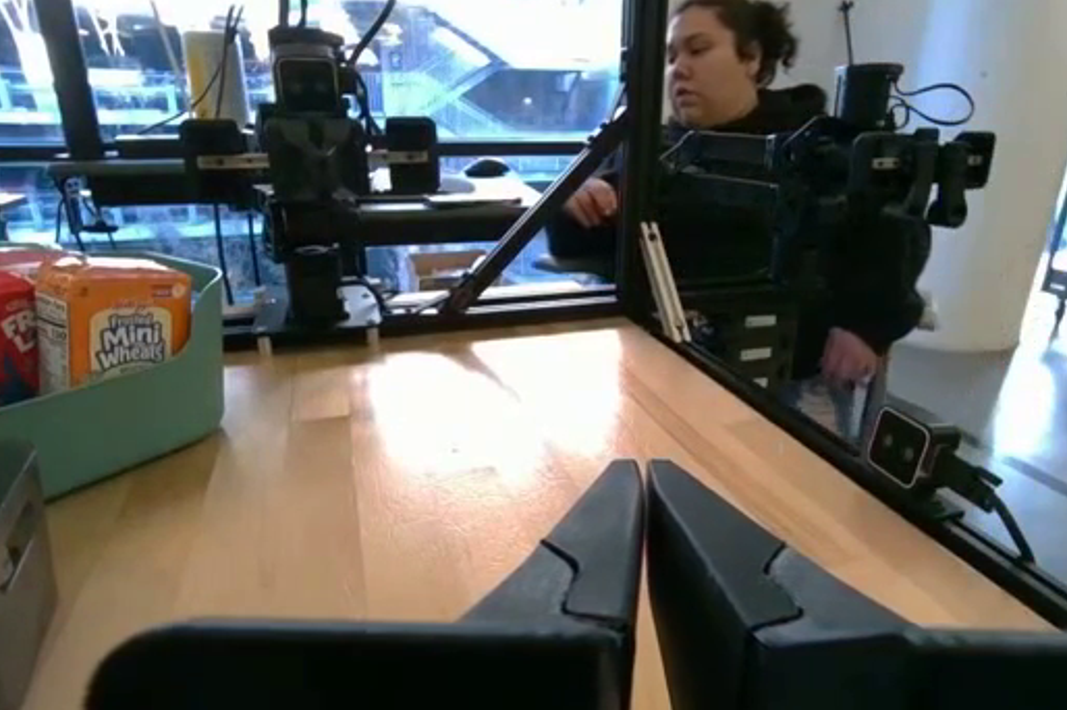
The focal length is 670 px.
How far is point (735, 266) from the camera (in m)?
0.94
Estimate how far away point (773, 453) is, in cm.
50.8
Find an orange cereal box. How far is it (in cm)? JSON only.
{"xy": [115, 302], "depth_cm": 42.5}
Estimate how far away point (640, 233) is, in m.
0.79
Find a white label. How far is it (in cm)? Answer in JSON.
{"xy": [50, 306], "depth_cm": 40.8}
